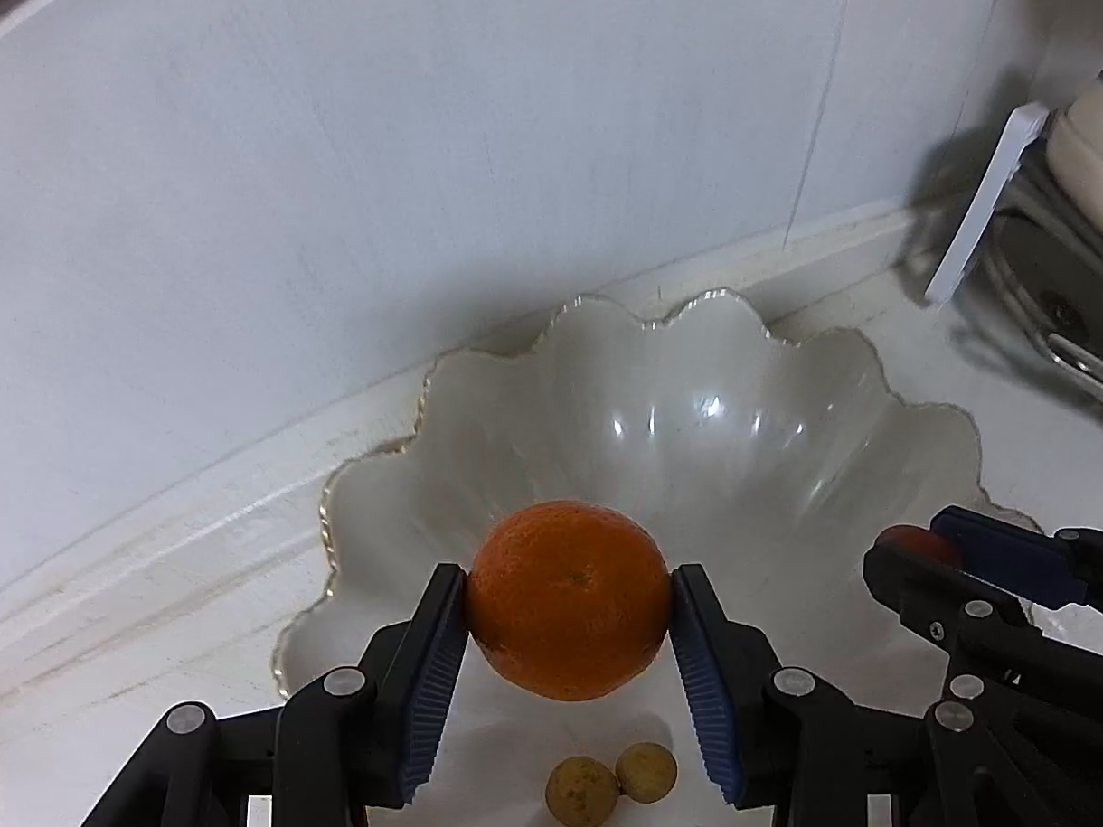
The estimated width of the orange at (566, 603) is 42 millimeters.
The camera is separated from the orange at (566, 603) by 102 millimeters.
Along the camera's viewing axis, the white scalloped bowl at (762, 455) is 245 millimeters out.
